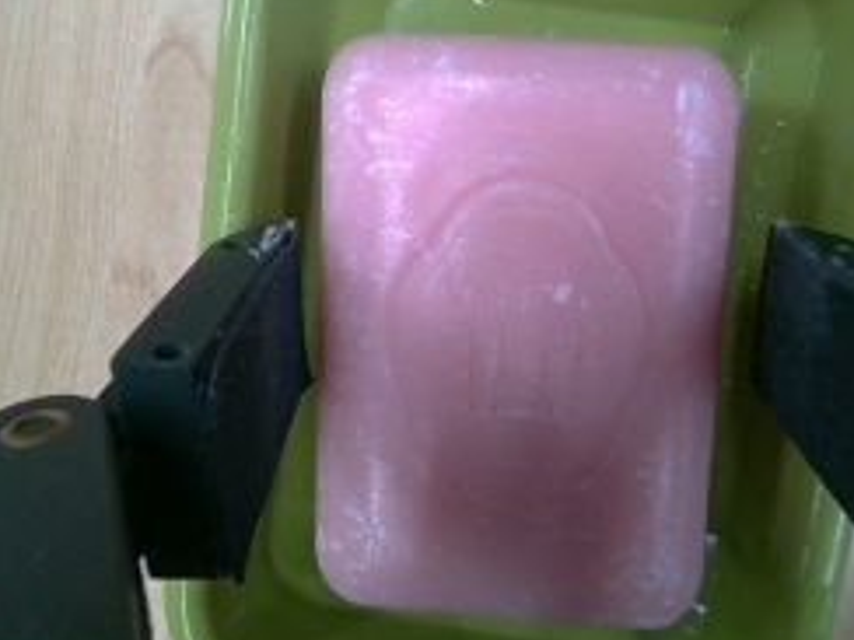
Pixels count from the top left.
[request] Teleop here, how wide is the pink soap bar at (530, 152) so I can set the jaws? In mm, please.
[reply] 42 mm.
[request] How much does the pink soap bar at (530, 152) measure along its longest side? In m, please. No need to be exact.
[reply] 0.06 m.
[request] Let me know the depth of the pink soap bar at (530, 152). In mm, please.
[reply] 77 mm.
